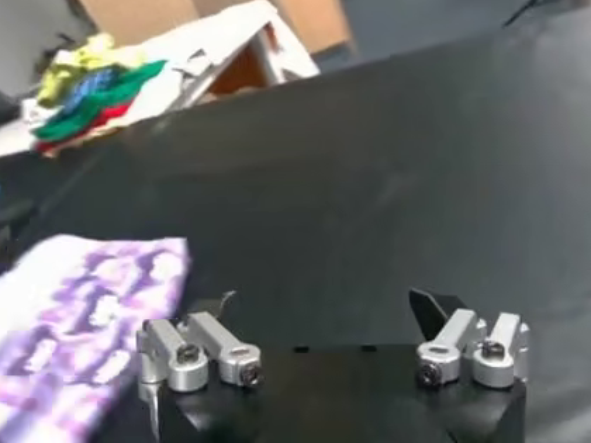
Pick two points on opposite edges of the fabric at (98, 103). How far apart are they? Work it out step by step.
Real span ≈ 31.2 cm
Endpoints: (42, 139), (165, 62)
Span in the image = √((165 − 42)² + (139 − 62)²) = 145 px
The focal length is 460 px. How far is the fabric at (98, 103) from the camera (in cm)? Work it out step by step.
Depth = focal length × real span ÷ span in the image = 460 × 31.2 ÷ 145 = 99.0 cm
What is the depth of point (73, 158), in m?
0.86
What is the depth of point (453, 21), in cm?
253.0
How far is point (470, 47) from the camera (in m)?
0.53
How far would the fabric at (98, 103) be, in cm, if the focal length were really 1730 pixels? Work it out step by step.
Depth = focal length × real span ÷ span in the image = 1730 × 31.2 ÷ 145 = 372.2 cm
